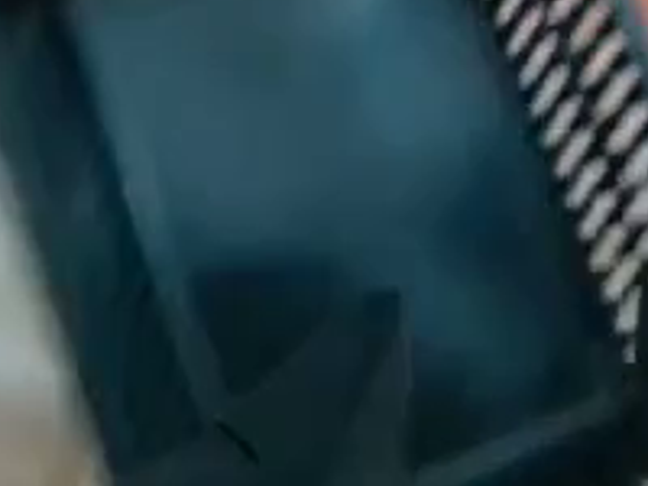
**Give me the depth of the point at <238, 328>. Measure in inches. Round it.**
Maybe 9 inches.

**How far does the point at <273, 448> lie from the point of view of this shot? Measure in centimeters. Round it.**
Somewhere near 7 centimeters.

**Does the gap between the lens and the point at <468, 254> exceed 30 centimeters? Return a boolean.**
False

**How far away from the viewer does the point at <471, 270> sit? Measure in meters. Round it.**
I'd say 0.24 meters.

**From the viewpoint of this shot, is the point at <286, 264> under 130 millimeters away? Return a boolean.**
False

